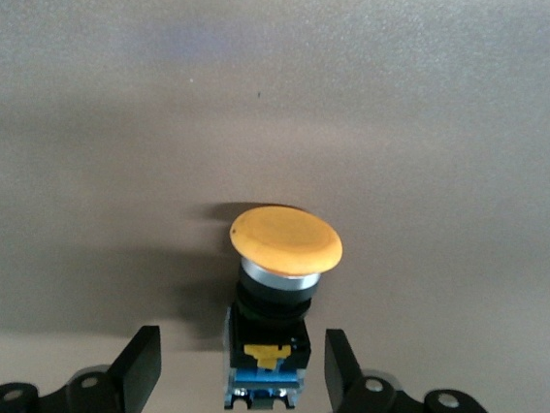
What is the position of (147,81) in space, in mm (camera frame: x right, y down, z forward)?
(-40, -39, 118)

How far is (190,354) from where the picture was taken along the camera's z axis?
17.6 centimetres

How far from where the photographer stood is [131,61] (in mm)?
114

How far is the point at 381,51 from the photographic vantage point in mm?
123

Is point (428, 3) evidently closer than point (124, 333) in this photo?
Yes

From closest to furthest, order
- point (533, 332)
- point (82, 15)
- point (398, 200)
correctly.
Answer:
1. point (82, 15)
2. point (398, 200)
3. point (533, 332)

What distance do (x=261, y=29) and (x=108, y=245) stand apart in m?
0.096

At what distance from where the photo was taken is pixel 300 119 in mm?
130

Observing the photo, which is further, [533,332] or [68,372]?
[533,332]

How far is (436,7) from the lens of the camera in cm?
11.9

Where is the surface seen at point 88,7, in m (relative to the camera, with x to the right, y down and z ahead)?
(-0.053, -0.057, 0.107)

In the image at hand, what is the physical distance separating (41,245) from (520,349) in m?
0.241

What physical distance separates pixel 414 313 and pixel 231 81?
0.449 feet

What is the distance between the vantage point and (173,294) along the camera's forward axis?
6.21 inches

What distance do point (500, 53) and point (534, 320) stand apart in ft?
0.466

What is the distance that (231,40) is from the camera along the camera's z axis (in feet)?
0.379

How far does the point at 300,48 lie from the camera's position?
0.119m

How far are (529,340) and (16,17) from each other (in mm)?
264

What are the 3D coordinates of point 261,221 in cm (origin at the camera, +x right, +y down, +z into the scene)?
(-0.5, 0.5, 13.0)

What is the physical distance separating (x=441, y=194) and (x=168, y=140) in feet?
0.351

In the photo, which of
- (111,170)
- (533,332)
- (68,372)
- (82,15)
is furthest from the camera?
(533,332)

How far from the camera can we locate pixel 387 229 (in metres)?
0.156

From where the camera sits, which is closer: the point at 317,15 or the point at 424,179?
the point at 317,15
